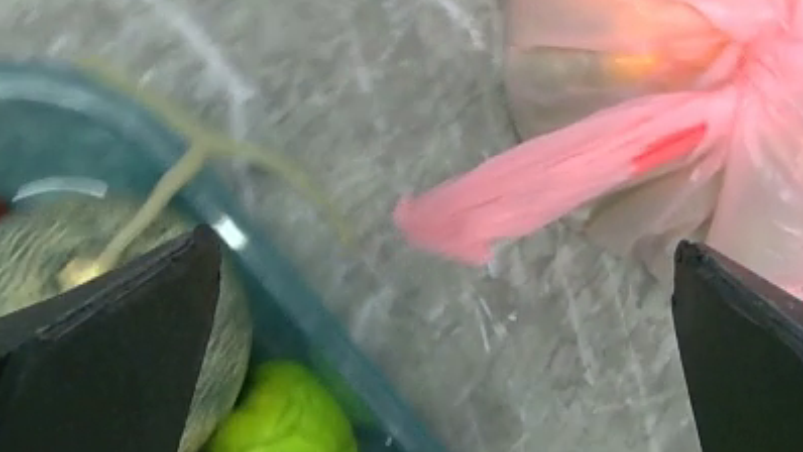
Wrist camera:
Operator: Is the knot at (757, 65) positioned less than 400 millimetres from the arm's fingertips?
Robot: yes
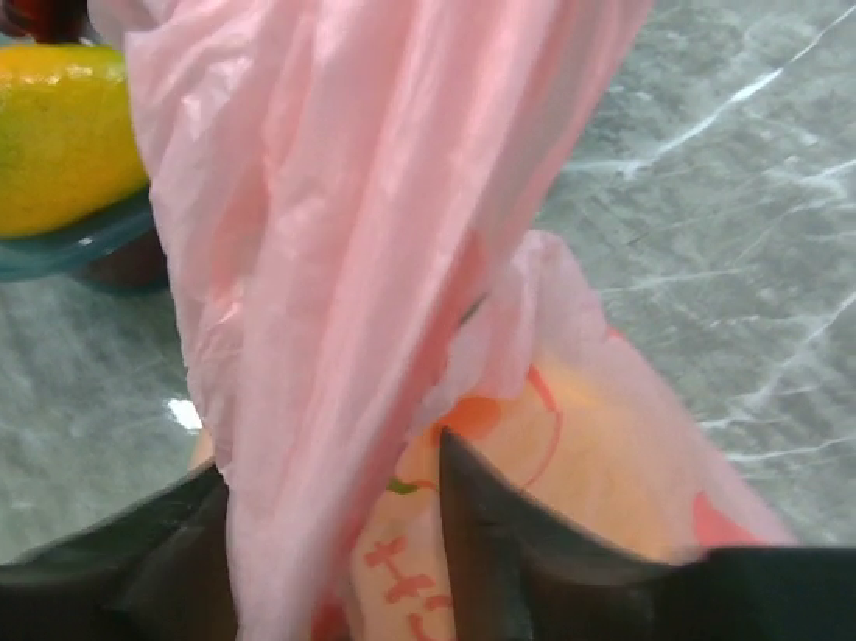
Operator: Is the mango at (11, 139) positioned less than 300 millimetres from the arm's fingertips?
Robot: yes
